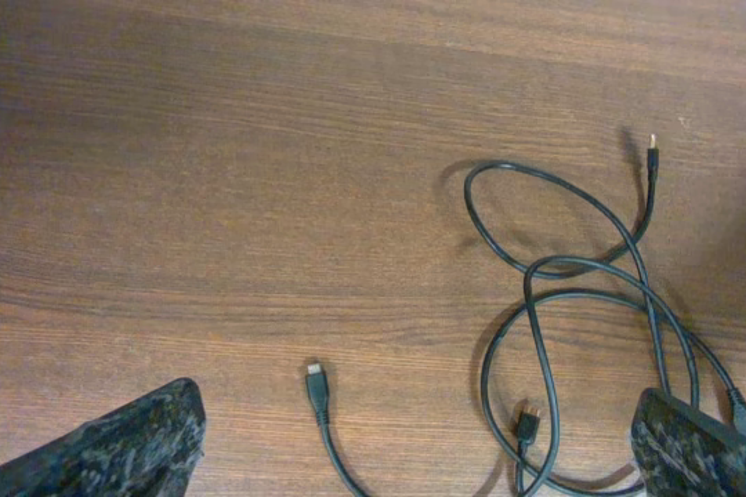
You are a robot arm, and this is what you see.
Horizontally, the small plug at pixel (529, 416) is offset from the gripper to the right.
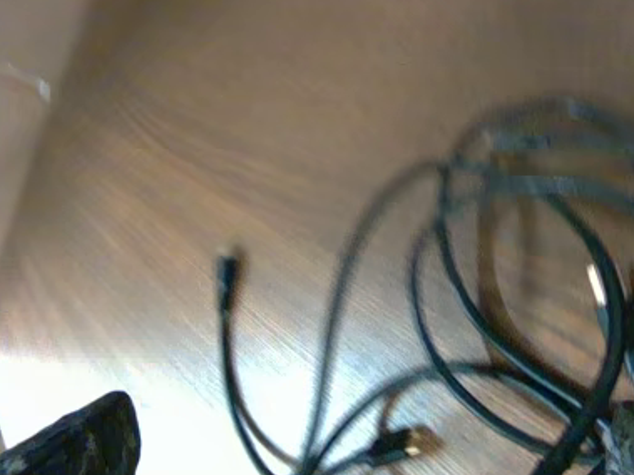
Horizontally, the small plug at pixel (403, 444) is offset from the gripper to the right.
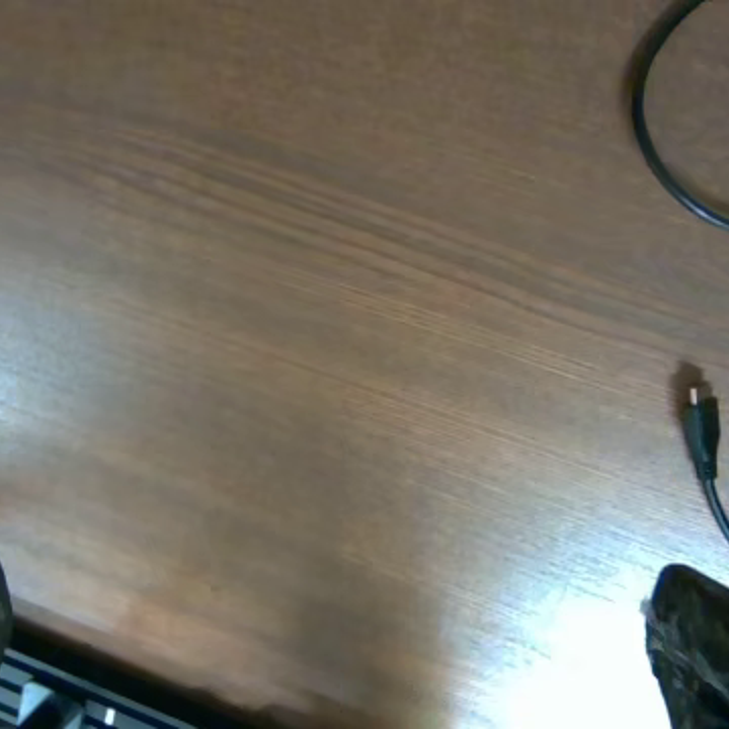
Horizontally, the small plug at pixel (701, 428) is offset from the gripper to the right.
